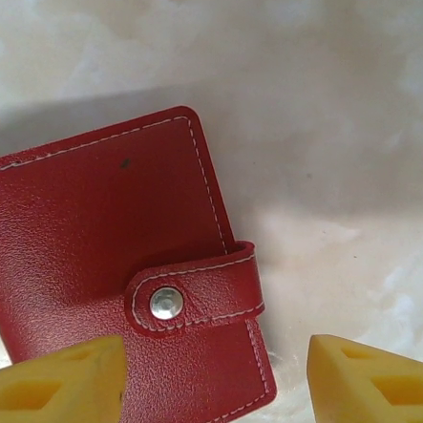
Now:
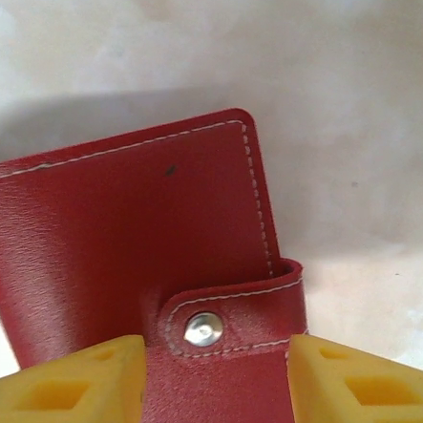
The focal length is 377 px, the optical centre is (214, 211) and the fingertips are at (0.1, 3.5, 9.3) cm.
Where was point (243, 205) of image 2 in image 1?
[194, 191]
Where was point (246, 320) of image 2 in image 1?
[204, 294]
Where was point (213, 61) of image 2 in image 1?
[175, 72]
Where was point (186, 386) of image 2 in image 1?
[155, 358]
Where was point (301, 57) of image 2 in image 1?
[253, 65]
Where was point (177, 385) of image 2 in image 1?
[146, 358]
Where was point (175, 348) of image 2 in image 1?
[141, 323]
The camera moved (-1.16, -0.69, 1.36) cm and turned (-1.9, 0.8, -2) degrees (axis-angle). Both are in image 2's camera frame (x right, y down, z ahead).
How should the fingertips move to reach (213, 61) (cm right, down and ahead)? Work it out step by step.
Same point in image 1: (175, 72)
Lens distortion: small
Corrected for the turn = (175, 72) rotated by (1.9, -0.8, 2) degrees = (174, 56)
Parallax in x = 174 − 213 = -39 px
Pixels from centre = 174 − 214 = -40 px
Depth = (focal length × move right − pixels from centre × move ahead) ÷ parallax = (377 × (-1.16) − (-40) × 1.36) ÷ (-39) = (-437.32 − (-54.4)) ÷ (-39) = -382.92 ÷ (-39) = 9.8 cm
Right of the camera = (x − centre x) × depth ÷ focal length = (213 − 214) × 9.8 ÷ 377 = 0.0 cm
Down from the camera = (y − centre y) × depth ÷ focal length = (61 − 211) × 9.8 ÷ 377 = -3.9 cm
Offset = (right, down, depth) − fingertips = (0.0, -3.9, 9.8) − (0.1, 3.5, 9.3) = (-0.1, -7.4, 0.5) cm
Between the fingers? no
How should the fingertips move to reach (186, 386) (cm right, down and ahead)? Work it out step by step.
Same point in image 1: (155, 358)
Lens distortion: small
Corrected for the turn = (155, 358) rotated by (1.9, -0.8, 2) degrees = (146, 342)
Parallax in y = 342 − 386 = -44 px
Pixels from centre = 342 − 211 = 131 px
Depth = (focal length × move down − pixels from centre × move ahead) ÷ parallax = (377 × (-0.69) − 131 × 1.36) ÷ (-44) = (-260.13 − 178.16) ÷ (-44) = -438.29 ÷ (-44) = 10.0 cm
Right of the camera = (x − centre x) × depth ÷ focal length = (186 − 214) × 10.0 ÷ 377 = -0.7 cm
Down from the camera = (y − centre y) × depth ÷ focal length = (386 − 211) × 10.0 ÷ 377 = 4.6 cm
Offset = (right, down, depth) − fingertips = (-0.7, 4.6, 10.0) − (0.1, 3.5, 9.3) = (-0.8, 1.1, 0.7) cm
Between the fingers? maybe
